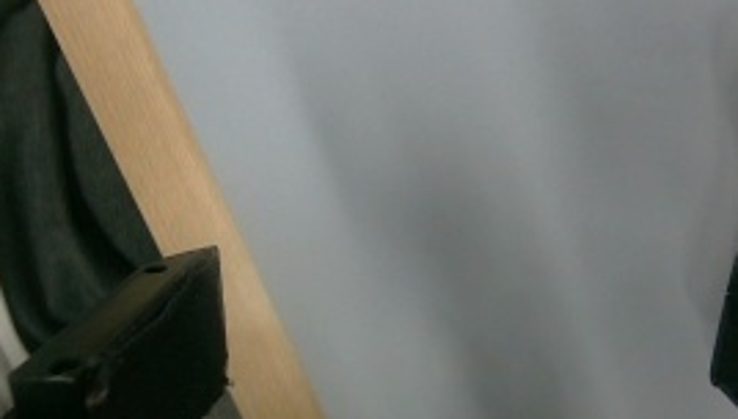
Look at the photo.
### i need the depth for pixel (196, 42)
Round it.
17 centimeters.

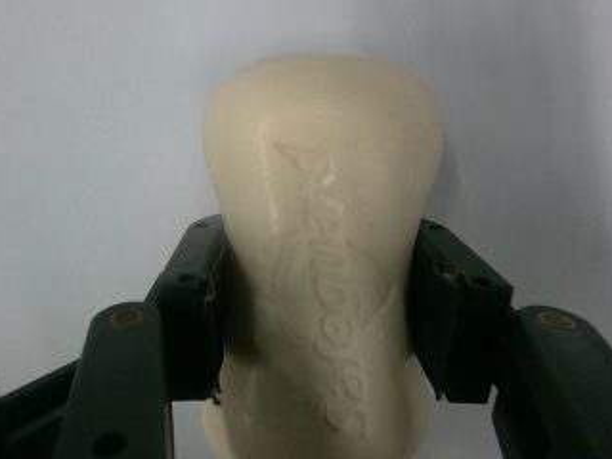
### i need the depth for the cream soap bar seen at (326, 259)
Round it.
7 centimeters.

